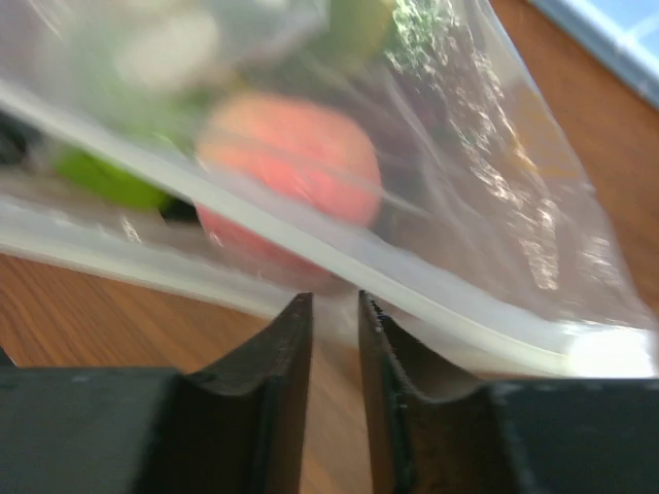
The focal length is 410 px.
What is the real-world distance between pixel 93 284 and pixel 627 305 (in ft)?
1.01

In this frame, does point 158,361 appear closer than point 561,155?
No

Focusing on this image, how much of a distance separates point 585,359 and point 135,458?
20.0cm

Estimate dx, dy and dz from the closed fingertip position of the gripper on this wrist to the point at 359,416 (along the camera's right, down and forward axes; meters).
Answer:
(0.013, 0.069, 0.066)

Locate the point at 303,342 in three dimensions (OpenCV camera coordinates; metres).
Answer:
(-0.010, 0.025, 0.112)

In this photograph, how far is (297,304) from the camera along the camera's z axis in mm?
130

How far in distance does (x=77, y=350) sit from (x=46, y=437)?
0.27 m

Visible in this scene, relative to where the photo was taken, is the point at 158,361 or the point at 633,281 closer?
the point at 633,281

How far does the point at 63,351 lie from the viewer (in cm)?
26.0

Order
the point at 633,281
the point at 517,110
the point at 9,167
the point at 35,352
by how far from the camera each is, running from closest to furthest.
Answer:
the point at 9,167, the point at 633,281, the point at 517,110, the point at 35,352

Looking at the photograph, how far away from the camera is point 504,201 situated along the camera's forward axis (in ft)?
0.70

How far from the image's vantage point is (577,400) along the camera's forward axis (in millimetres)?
32

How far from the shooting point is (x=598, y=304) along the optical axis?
19.6 centimetres

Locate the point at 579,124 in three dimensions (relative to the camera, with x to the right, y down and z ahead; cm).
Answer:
(13.0, -7.0, 21.6)

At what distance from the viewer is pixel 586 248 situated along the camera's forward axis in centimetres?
20.3

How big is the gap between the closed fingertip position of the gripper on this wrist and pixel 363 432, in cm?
10.2

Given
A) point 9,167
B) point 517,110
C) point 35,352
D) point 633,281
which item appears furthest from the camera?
point 35,352

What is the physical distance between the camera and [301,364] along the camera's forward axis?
0.363 feet

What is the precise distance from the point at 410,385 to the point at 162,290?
0.22 metres

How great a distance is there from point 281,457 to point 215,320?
0.574 ft

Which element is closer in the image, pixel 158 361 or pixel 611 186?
pixel 611 186

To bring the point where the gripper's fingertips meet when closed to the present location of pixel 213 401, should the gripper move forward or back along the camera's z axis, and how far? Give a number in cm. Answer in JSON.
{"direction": "back", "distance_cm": 10.7}

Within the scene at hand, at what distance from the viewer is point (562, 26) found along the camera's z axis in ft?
0.73

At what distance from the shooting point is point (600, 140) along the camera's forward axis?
21.3cm

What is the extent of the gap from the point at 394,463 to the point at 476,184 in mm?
182

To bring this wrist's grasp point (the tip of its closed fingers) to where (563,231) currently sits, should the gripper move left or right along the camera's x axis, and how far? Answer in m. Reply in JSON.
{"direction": "right", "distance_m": 0.118}

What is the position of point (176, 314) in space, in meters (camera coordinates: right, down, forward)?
(-0.099, 0.037, 0.247)
